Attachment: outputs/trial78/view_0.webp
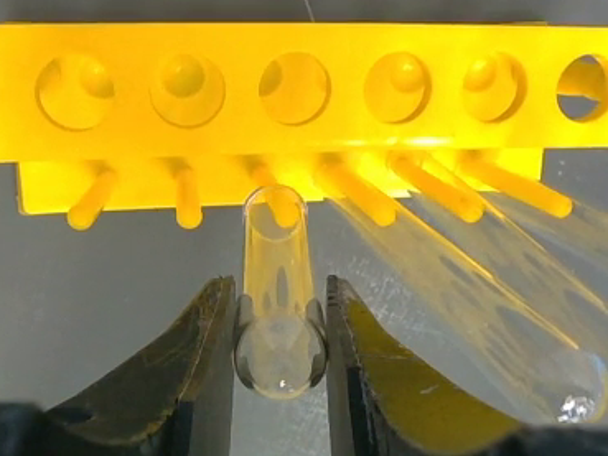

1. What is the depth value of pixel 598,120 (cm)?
21.5 centimeters
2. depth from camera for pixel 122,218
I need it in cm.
28.3 centimeters
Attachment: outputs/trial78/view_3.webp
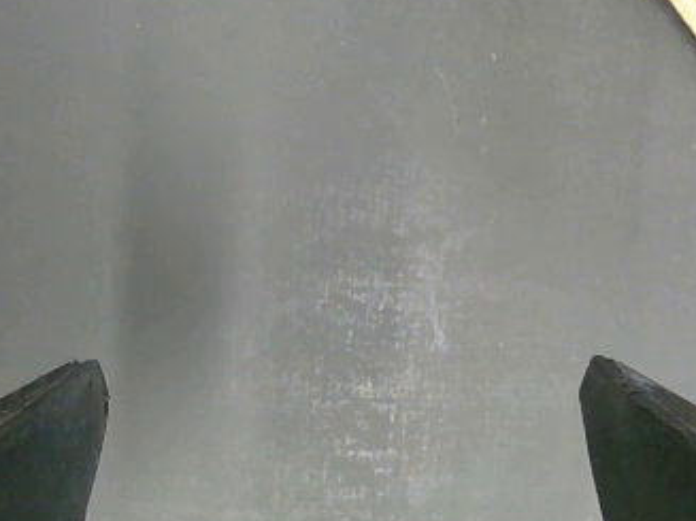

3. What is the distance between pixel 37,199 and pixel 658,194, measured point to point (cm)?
19.3 centimeters
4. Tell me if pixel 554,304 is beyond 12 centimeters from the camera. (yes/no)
yes
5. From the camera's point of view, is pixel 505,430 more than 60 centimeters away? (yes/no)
no
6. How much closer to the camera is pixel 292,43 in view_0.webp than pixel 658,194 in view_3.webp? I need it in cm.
8.8 centimeters
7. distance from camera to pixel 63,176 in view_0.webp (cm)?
26.0 centimeters
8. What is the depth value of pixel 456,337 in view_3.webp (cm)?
25.3 centimeters
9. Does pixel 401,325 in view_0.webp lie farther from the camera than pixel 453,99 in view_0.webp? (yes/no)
yes
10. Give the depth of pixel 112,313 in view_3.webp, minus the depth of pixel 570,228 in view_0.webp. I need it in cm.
-11.1 centimeters
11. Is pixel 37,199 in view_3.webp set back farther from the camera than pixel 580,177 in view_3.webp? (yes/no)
no
